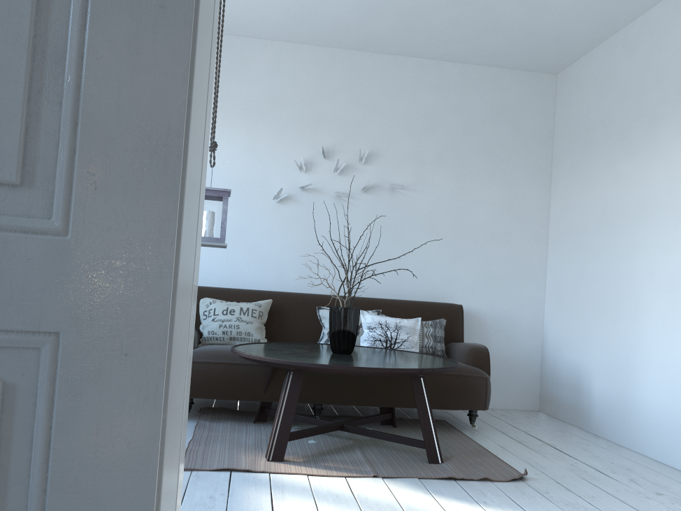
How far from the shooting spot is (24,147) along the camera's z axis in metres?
0.73

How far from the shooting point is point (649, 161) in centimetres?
391

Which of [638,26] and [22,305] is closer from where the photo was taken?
[22,305]

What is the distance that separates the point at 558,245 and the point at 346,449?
2.64m

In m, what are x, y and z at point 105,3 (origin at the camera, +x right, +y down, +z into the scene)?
(-0.28, -0.31, 0.76)

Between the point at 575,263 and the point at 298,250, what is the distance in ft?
6.94

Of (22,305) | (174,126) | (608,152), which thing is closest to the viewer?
(22,305)

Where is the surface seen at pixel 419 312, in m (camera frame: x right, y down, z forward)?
(0.60, 0.44, 4.72)

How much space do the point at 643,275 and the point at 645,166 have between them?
0.69 metres

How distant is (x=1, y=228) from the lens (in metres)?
0.71

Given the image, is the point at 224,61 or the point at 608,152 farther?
the point at 224,61

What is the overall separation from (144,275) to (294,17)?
413 cm

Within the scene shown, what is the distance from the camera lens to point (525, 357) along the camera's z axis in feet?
16.7

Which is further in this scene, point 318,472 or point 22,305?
point 318,472

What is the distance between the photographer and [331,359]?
3218 mm

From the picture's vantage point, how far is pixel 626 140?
165 inches

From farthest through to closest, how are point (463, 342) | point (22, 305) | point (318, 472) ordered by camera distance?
1. point (463, 342)
2. point (318, 472)
3. point (22, 305)

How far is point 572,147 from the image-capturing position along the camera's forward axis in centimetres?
489

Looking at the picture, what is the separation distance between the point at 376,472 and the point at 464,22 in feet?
10.3

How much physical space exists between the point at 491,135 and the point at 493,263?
3.47 ft

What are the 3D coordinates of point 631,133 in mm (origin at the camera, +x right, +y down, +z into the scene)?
(1922, -804, 4138)

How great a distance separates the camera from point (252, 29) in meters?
4.75

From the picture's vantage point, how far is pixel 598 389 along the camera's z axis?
426 cm
